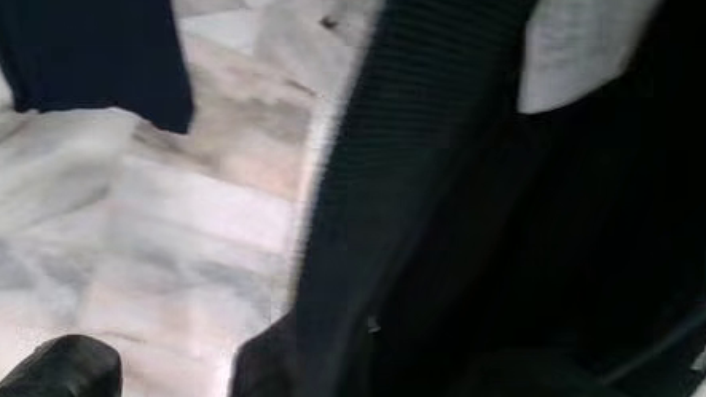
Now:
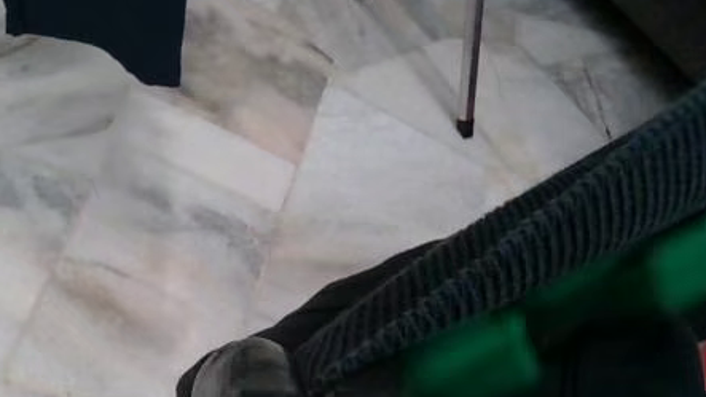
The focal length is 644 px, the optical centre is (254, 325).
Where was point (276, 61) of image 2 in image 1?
[260, 103]
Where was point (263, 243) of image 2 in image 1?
[270, 286]
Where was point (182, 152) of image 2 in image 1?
[180, 209]
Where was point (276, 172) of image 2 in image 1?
[274, 215]
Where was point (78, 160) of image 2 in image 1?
[82, 233]
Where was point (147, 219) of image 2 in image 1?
[155, 281]
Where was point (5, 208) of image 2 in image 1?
[18, 291]
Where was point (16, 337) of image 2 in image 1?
out of view
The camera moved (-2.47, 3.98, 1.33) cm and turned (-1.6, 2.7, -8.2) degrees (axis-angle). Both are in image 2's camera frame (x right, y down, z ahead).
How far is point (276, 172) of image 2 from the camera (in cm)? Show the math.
Same point in image 1: (274, 215)
Lens distortion: small
Without the rotation = (274, 215) rotated by (1.6, -2.7, 8.2) degrees = (261, 198)
Disparity in y = 198 - 172 = 26 px
Pixels from centre = 198 - 325 = -127 px
Depth = (focal length * move down - pixels from centre * move ahead) / disparity = (644 * 3.98 - (-127) * 1.33) / 26 = (2563.12 - (-168.91)) / 26 = 2732.03 / 26 = 105.1 cm
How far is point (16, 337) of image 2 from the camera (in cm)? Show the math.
Same point in image 1: out of view, so can't triangulate
Depth by eye ≈ 82.6 cm
